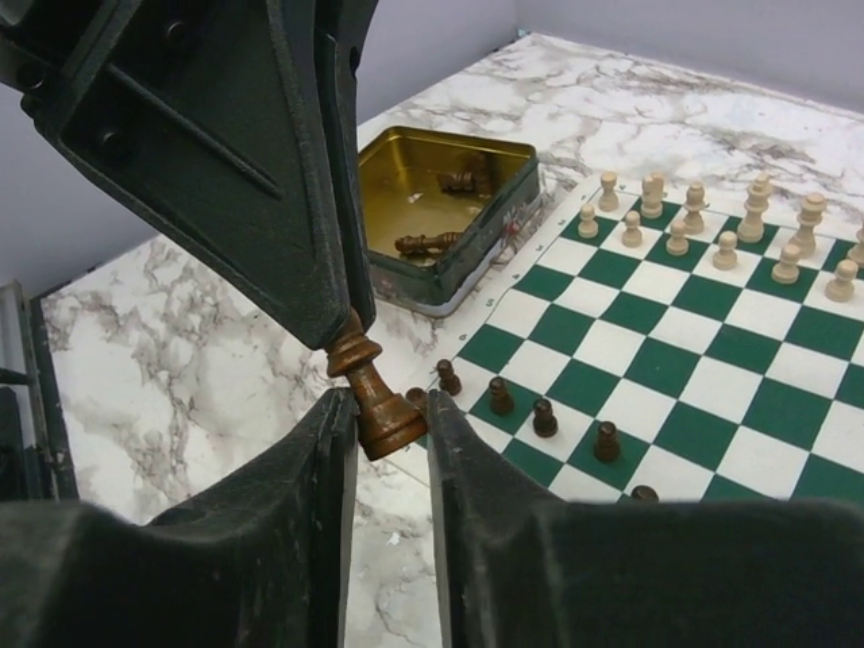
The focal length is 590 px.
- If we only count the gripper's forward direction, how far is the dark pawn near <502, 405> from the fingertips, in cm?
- Ignoring sideways offset, the dark pawn near <502, 405> is ahead of the fingertips along the gripper's pointing direction by 12.8 cm.
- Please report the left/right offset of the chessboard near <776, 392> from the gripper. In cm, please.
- For the fingers to line up with the chessboard near <776, 392>, the hand should shift 22.6 cm to the right.
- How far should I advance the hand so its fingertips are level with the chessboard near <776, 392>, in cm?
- Counting only the direction the gripper points, the chessboard near <776, 392> is ahead of the jaw tips by 11.5 cm.
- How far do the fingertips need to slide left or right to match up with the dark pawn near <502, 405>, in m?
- Relative to the jaws, the side-to-side position of the dark pawn near <502, 405> is 0.065 m to the right.
